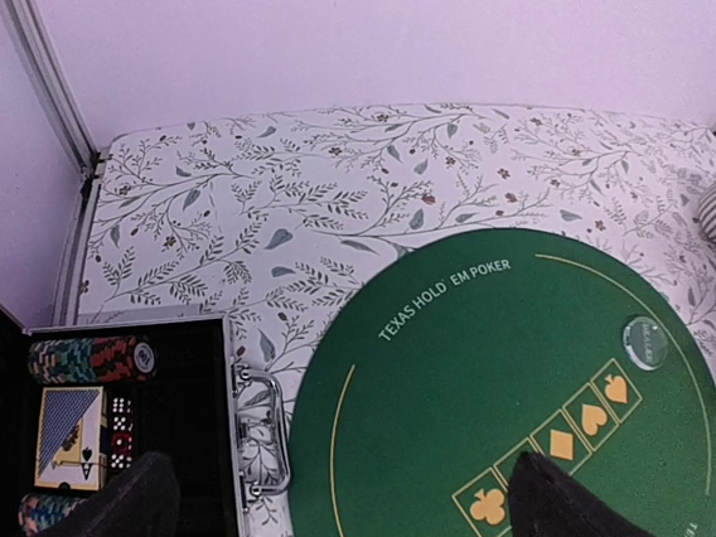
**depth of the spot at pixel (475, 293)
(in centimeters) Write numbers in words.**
Forty-two centimetres

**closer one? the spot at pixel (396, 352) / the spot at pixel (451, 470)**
The spot at pixel (451, 470)

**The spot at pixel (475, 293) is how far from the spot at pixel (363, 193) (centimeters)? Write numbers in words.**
Seventeen centimetres

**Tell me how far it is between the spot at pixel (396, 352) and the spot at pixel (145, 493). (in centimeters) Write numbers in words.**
Thirty-two centimetres

